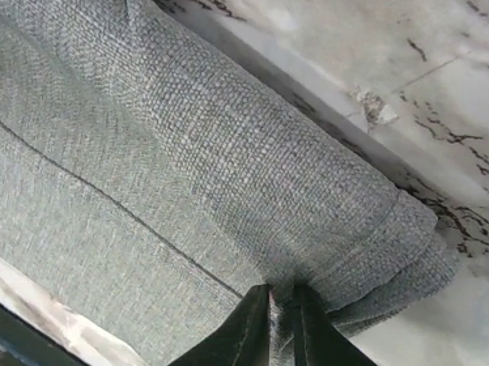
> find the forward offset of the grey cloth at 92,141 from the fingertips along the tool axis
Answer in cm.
3.5 centimetres from the fingertips.
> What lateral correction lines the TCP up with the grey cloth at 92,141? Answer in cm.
That's 5.5 centimetres left.
